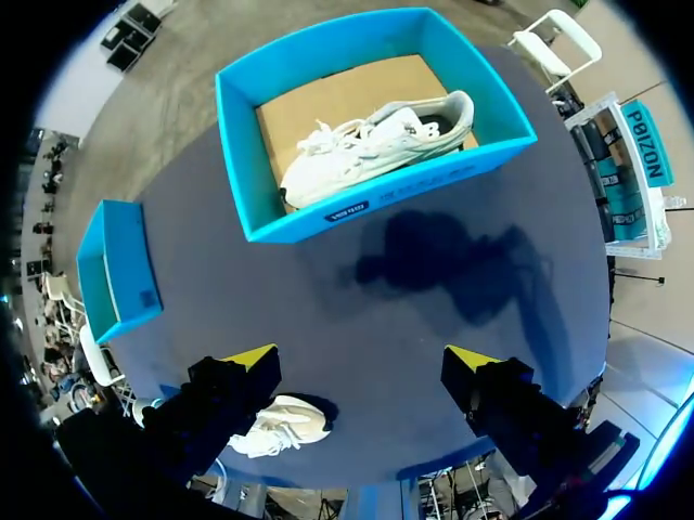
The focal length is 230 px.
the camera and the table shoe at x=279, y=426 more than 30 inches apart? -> no
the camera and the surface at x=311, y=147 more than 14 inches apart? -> no
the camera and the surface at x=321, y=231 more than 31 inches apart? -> no
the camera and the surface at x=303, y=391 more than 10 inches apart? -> yes
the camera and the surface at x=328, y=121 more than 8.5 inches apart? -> yes
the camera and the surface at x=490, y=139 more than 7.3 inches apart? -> yes
